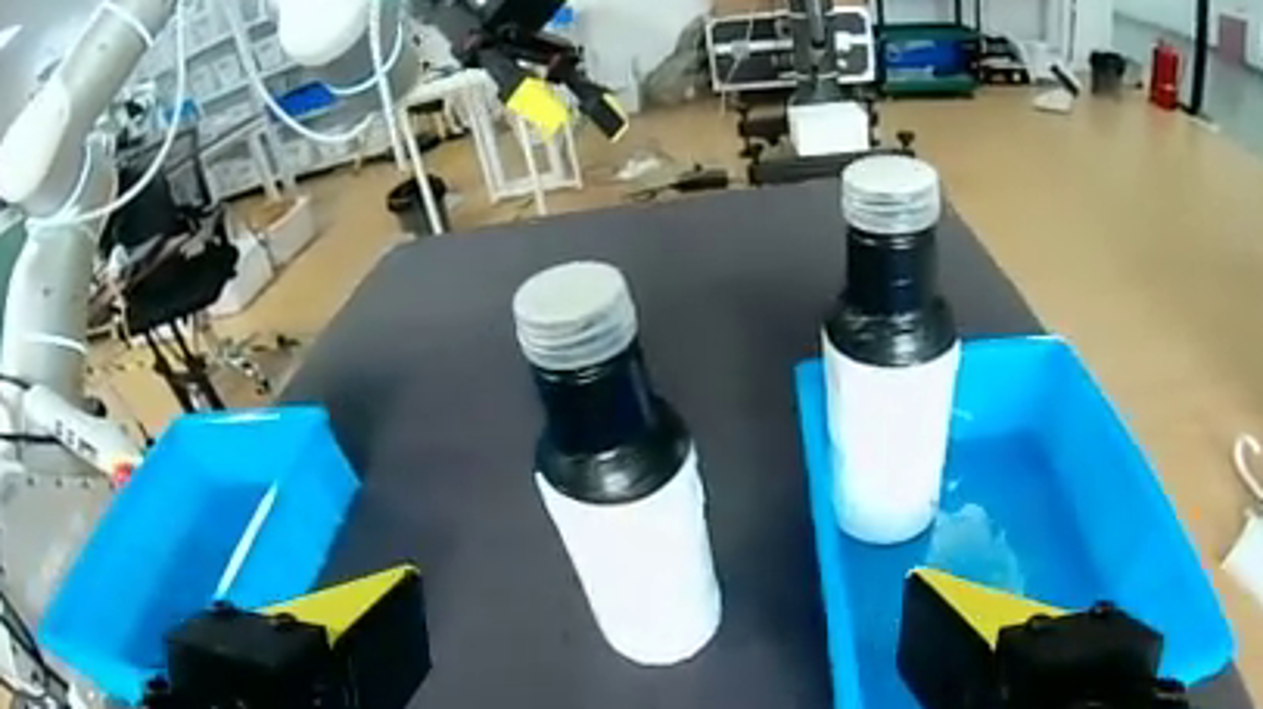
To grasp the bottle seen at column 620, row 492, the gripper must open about 6 centimetres.
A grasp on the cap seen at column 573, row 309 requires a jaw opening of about 4 centimetres.
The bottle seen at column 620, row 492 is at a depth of 23 centimetres.
